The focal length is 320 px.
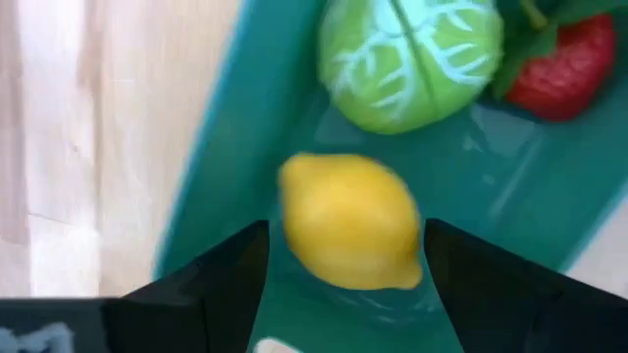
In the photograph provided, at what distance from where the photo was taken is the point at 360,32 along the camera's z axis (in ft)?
0.279

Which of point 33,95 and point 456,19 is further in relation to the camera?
point 33,95

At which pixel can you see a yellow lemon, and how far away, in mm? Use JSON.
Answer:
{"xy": [349, 221], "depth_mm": 96}

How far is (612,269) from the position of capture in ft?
0.391

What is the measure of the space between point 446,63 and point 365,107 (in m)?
0.024

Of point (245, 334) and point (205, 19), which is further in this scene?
point (205, 19)

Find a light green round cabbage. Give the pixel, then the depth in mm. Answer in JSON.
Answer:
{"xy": [407, 59], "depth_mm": 83}

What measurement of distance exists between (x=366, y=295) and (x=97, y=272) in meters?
0.142

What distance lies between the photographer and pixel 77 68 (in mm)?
149

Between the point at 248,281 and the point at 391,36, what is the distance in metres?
0.074

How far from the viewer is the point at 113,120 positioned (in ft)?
0.492

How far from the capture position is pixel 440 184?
124 millimetres

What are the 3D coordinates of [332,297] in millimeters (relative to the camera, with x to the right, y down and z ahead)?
(7, 53, 142)

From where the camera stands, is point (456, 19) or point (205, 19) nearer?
point (456, 19)

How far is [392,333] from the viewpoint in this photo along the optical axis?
137mm

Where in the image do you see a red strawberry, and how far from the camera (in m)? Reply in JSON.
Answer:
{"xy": [565, 68], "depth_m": 0.092}

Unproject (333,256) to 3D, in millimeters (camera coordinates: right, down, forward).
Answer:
(5, 24, 99)

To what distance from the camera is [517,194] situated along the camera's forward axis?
11.8 centimetres

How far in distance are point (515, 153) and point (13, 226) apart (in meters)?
0.251

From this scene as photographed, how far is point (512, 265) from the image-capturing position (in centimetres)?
7.0
